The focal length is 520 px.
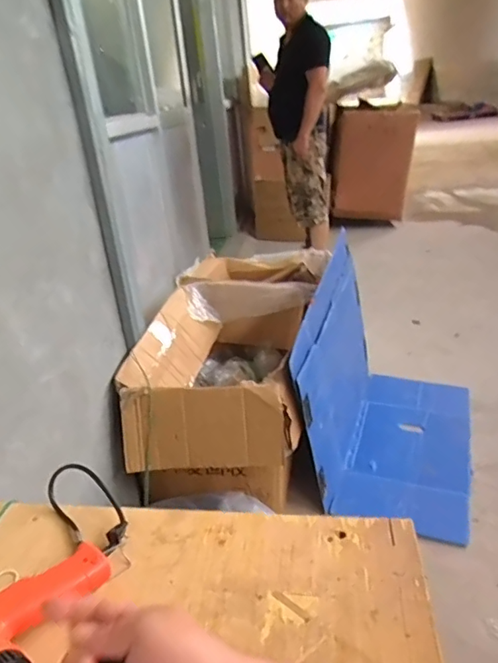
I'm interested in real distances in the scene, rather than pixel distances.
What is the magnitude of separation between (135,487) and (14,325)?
653 mm

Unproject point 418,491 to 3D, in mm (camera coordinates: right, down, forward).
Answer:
(518, 489, 1577)

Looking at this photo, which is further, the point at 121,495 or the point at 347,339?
the point at 347,339

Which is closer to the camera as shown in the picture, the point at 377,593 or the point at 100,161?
the point at 377,593

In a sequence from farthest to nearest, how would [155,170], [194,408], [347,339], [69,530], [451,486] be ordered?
1. [155,170]
2. [347,339]
3. [451,486]
4. [194,408]
5. [69,530]

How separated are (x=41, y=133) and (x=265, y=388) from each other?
0.776 metres

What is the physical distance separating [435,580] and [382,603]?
875mm

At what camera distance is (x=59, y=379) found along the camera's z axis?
112.2 cm

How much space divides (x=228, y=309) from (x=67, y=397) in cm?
80.9

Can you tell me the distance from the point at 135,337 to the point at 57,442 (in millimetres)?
454

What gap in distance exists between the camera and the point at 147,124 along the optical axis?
219.6cm

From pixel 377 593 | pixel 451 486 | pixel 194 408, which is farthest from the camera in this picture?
pixel 451 486

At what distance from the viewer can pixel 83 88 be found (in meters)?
1.242

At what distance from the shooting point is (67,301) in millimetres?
1158

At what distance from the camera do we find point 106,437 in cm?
131.0

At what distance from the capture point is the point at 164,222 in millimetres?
2318

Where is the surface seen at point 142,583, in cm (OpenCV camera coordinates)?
(-11.6, 27.5, 56.1)

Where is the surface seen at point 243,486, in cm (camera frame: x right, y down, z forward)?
(-1.5, 42.2, 140.6)

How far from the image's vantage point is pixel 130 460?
1.334 metres

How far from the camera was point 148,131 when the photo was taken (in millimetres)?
2197

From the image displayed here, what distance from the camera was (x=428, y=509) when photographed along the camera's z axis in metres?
1.567

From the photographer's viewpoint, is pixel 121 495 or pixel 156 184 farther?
pixel 156 184

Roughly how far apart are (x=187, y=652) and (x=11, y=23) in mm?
1153
